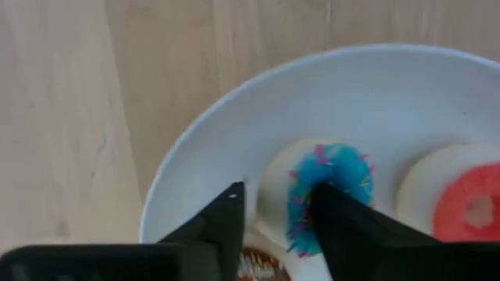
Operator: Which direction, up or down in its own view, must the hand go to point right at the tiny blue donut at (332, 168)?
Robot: Going by the hand-eye camera, the hand must shift toward the tiny blue donut at (332, 168) up.
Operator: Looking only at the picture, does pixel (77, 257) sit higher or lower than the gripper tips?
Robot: Pixel (77, 257) is lower in the picture.
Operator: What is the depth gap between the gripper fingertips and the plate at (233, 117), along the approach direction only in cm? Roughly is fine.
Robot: Only counting the approach direction, the plate at (233, 117) is forward of the fingertip plane by 1 cm.
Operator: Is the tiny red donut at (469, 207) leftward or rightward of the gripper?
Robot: To reach the tiny red donut at (469, 207), the hand has to go right.
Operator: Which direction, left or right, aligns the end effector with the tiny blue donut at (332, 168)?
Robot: In the photo, the tiny blue donut at (332, 168) is found to the right of the gripper.
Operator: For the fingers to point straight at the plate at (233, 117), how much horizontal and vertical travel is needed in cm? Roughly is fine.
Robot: Depth aside, aligning with the plate at (233, 117) needs a move of 2 cm to the left and 3 cm up.
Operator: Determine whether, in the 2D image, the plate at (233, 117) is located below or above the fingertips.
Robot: In the 2D image, the plate at (233, 117) is above the fingertips.
